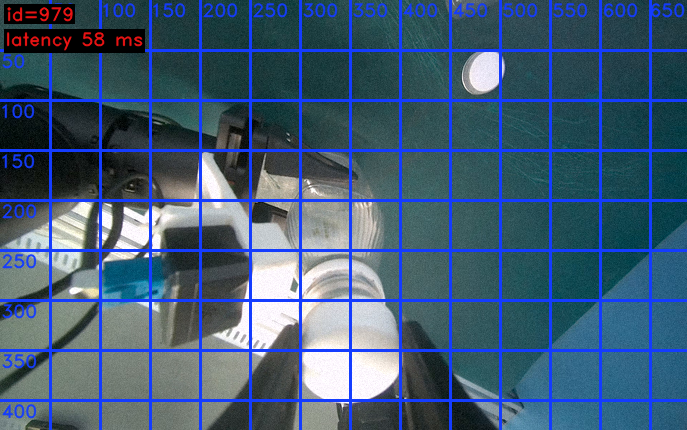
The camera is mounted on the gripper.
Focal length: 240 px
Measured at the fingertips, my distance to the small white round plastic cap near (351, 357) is 0.4 inches.
